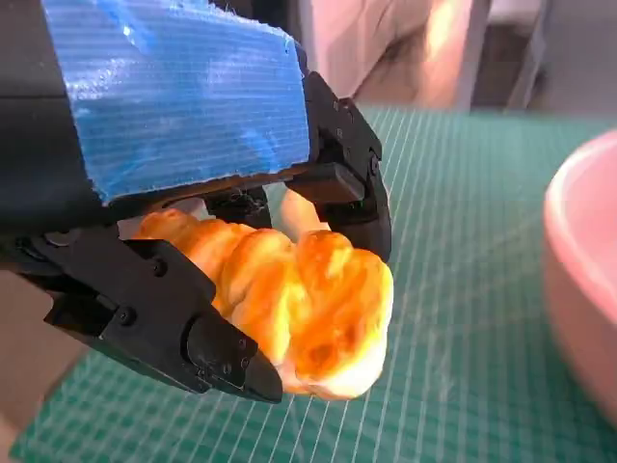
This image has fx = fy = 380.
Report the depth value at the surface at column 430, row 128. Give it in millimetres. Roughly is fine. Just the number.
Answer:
407
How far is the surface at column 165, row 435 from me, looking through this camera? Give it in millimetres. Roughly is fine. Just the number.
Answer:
194
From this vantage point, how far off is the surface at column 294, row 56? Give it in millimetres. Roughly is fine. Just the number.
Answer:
87
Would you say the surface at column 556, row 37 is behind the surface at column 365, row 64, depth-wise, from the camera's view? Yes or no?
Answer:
No
